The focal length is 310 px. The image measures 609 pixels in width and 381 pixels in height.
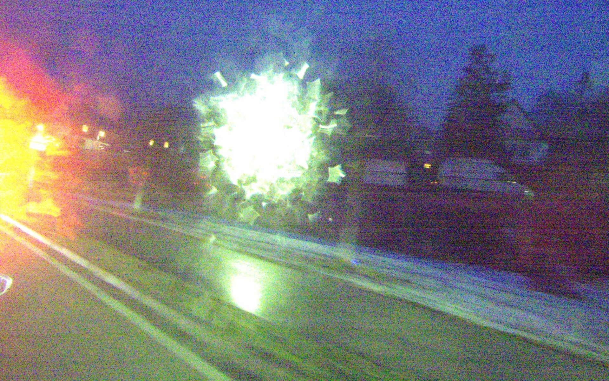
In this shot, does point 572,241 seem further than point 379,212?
No

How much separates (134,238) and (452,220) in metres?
17.1

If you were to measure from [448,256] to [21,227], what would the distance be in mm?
18753

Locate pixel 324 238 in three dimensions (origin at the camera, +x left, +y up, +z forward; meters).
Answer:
(-1.08, -2.27, 18.63)

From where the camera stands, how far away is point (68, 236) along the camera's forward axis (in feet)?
21.3

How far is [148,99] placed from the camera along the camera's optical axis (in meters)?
13.9

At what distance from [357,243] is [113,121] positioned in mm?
69287

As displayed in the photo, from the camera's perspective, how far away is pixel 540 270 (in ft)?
45.9

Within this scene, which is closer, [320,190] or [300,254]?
[300,254]

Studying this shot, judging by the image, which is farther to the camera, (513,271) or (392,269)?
(513,271)

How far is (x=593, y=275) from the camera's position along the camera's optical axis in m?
12.4

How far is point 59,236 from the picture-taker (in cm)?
642

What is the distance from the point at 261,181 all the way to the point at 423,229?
38.0 ft

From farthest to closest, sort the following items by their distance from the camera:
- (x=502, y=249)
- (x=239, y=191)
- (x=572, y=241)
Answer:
(x=239, y=191), (x=502, y=249), (x=572, y=241)

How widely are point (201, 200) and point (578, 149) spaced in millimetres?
24239

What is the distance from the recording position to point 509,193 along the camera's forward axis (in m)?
18.1

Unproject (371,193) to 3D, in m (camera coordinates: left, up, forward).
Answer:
(-4.29, 0.34, 20.47)

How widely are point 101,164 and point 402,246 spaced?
26056mm

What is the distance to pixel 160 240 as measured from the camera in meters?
7.69

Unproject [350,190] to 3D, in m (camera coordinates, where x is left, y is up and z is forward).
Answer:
(-2.94, 0.58, 20.95)

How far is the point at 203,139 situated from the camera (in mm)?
49462

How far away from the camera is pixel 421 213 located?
63.3 ft

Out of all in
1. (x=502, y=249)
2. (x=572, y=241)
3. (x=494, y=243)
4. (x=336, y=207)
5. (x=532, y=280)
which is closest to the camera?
(x=532, y=280)
